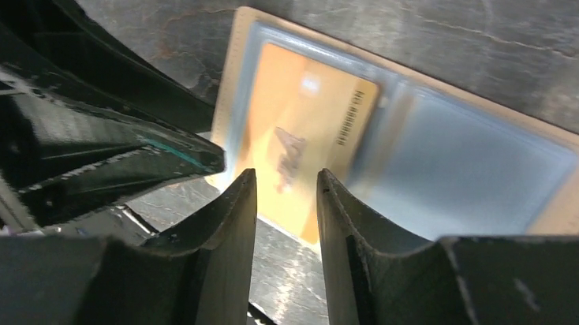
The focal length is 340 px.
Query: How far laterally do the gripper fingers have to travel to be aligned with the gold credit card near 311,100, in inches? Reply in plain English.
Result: The arm's lateral step to align the jaws with the gold credit card near 311,100 is 0.4 inches right.
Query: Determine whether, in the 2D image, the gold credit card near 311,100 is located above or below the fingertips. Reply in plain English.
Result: The gold credit card near 311,100 appears above the fingertips in the 2D image.
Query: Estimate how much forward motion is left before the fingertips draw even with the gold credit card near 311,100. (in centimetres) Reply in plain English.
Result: Ignoring sideways offset, the gold credit card near 311,100 is ahead of the fingertips along the gripper's pointing direction by 2.6 centimetres.
